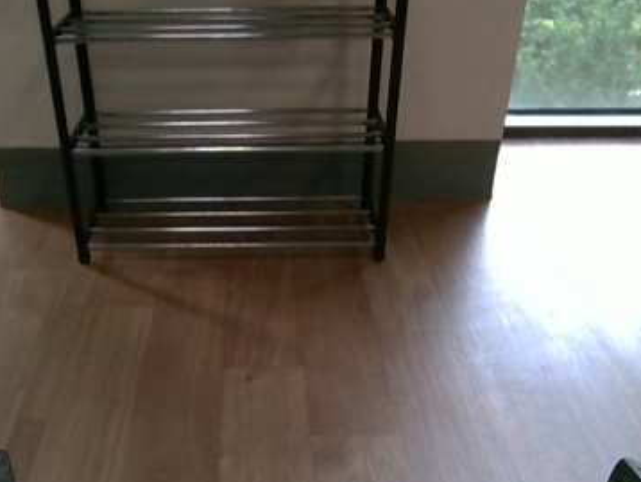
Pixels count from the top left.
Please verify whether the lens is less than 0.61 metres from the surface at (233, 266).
nope
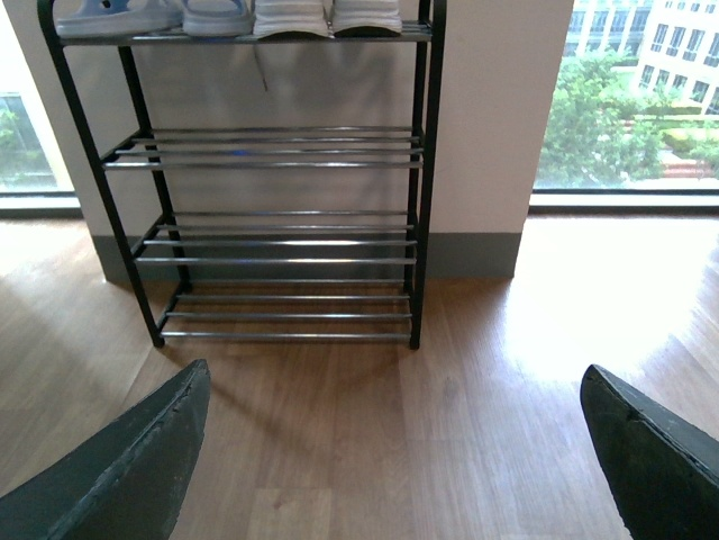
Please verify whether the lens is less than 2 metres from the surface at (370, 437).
yep
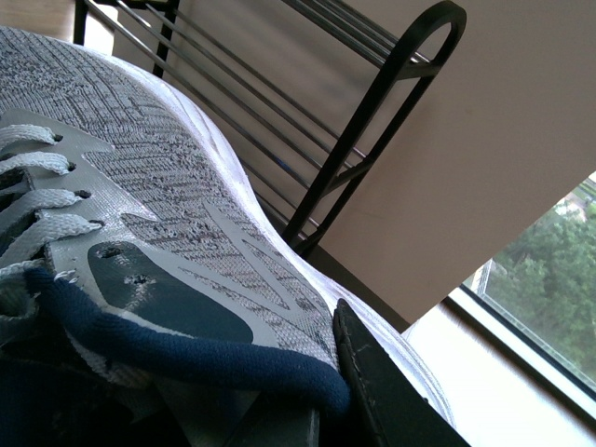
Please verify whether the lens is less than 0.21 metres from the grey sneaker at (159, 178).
yep
